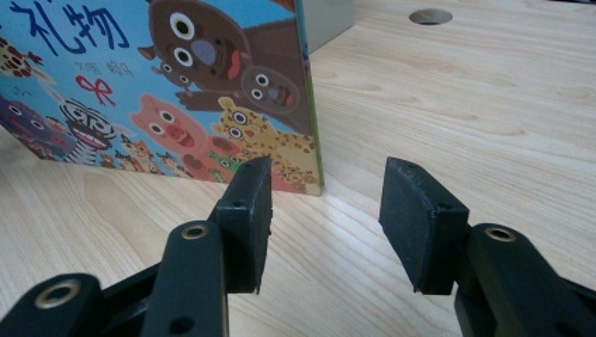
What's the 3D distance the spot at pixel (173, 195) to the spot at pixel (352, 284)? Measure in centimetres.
I get 14.3 cm.

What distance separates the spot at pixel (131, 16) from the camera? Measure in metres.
Depth: 0.149 m.

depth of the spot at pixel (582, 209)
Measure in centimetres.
Estimated at 17.4 cm.

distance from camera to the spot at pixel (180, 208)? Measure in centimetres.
Close to 21.9 cm.

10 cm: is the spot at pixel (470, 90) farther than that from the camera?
yes

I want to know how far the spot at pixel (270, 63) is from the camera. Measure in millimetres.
The camera is 147 mm from the spot at pixel (270, 63).

